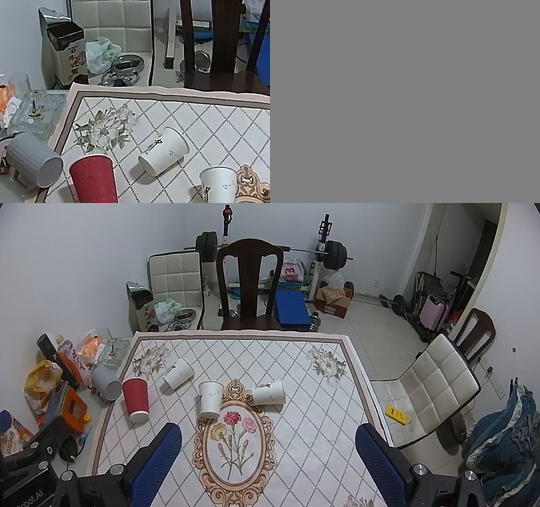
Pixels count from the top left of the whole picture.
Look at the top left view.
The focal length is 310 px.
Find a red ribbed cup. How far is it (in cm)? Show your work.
Location: (94, 189)
Edge pixels: (73, 193), (115, 187)
Size in the image = √((115 − 73)² + (193 − 187)²) = 42 px
True size ≈ 8.1 cm
Depth = focal length × true size / size in the image = 310 × 8.1 / 42 = 59.8 cm
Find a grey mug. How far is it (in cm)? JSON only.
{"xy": [34, 160], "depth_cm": 60.2}
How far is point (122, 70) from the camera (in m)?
1.41
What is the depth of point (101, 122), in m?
0.77
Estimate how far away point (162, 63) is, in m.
2.15
